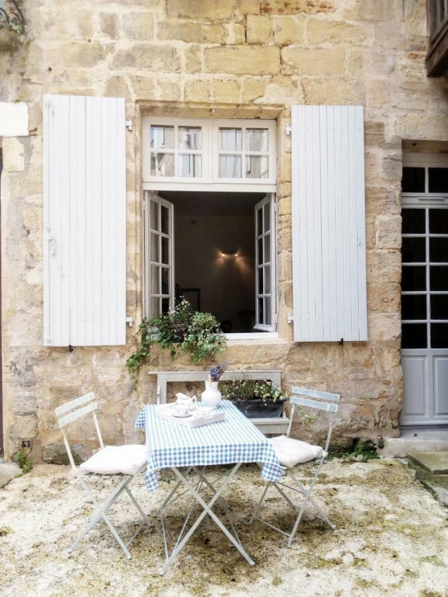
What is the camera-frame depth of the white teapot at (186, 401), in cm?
296.7
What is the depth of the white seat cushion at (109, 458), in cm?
277.9
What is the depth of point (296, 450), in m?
2.979
